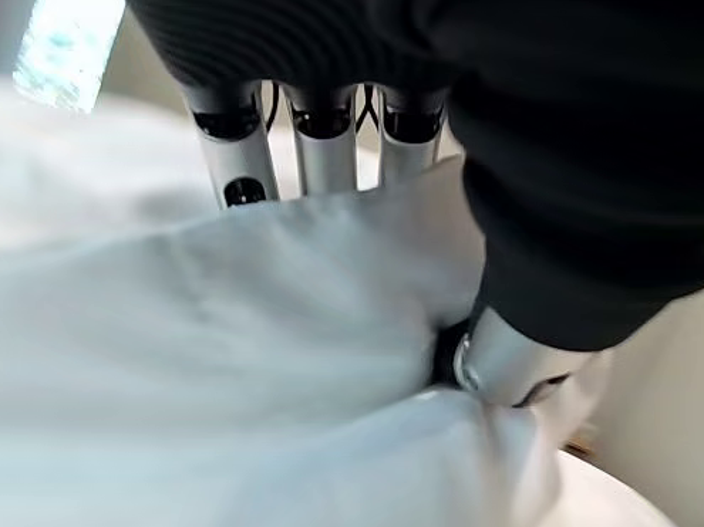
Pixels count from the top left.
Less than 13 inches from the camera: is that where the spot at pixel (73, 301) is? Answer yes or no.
yes
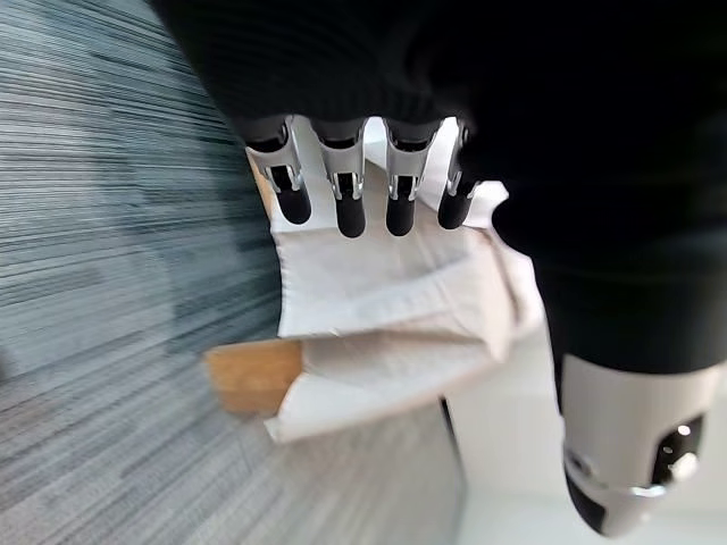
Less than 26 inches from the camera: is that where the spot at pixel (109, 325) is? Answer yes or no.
yes
